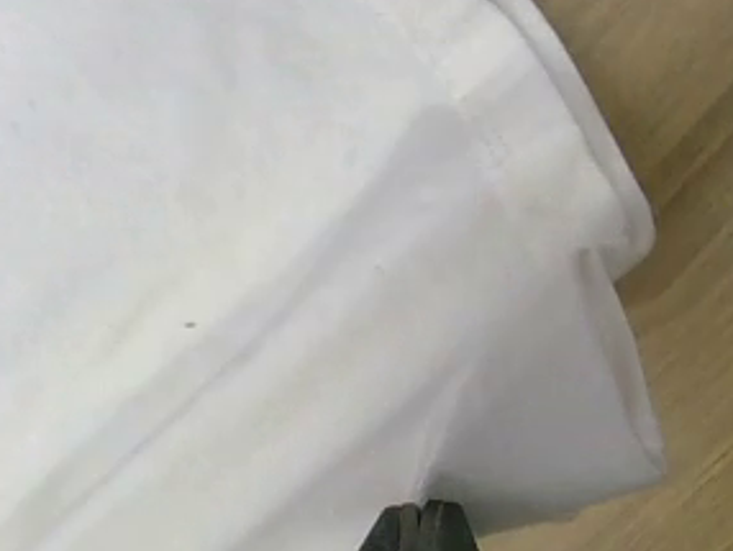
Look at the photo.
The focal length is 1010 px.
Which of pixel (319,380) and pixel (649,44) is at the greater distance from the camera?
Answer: pixel (319,380)
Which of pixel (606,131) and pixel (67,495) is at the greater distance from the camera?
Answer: pixel (67,495)
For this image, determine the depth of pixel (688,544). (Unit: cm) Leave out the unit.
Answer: 24.0
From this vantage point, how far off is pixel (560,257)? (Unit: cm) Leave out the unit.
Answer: 23.4
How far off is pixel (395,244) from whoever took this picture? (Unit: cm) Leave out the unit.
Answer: 24.1
